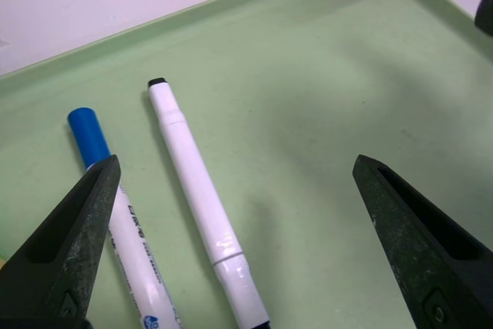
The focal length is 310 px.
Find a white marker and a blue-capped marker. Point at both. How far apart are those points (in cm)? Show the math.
White marker: pixel (204, 210), depth ~ 16.1 cm
Blue-capped marker: pixel (129, 228), depth ~ 15.6 cm
Gap across the image ~ 3.8 cm
Depth gap = 16.1 - 15.6 = 0.5 cm
Total distance = sqrt(gap across the image**2 + depth gap**2) = sqrt(3.8**2 + 0.5**2) = 3.8 cm
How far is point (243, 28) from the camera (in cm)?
23.5
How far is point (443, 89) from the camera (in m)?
0.216
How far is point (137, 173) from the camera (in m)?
0.185
